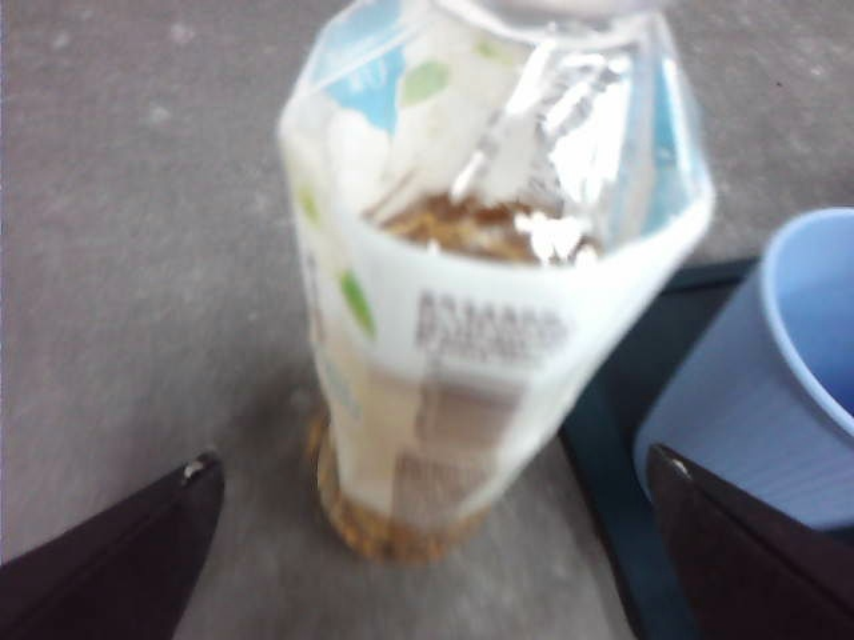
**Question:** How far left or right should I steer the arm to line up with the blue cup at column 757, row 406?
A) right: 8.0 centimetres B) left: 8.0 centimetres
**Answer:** A)

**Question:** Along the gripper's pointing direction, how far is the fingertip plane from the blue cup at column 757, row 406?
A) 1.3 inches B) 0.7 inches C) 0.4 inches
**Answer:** A)

